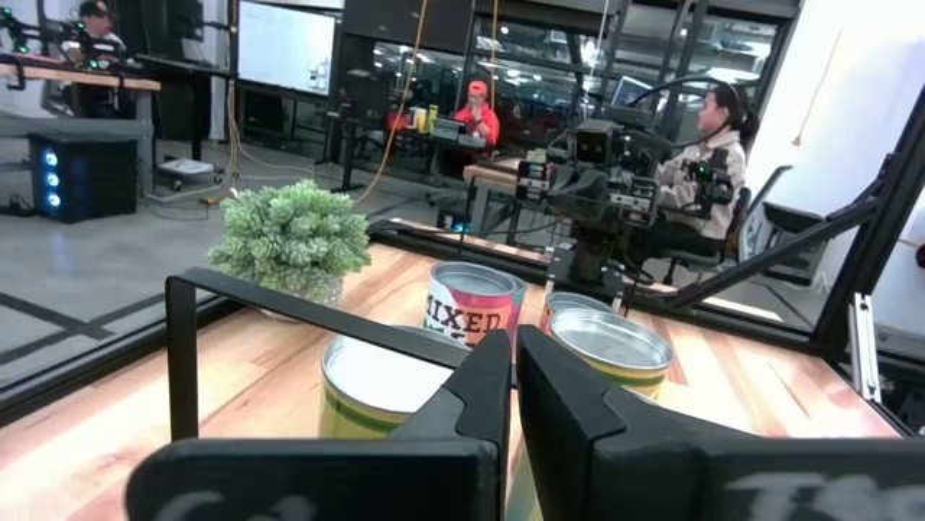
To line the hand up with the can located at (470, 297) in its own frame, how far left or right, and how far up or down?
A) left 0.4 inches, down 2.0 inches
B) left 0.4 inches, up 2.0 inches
A)
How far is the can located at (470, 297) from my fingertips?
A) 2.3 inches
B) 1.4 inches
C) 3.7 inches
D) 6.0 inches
D)
